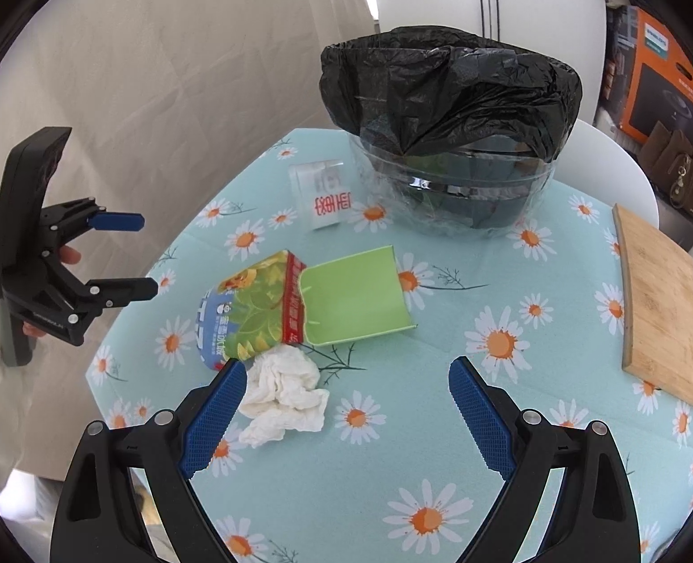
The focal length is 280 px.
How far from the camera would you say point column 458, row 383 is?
0.101 meters.
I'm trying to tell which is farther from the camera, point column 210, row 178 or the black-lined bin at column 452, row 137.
Point column 210, row 178.
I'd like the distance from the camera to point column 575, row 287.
0.210 meters.
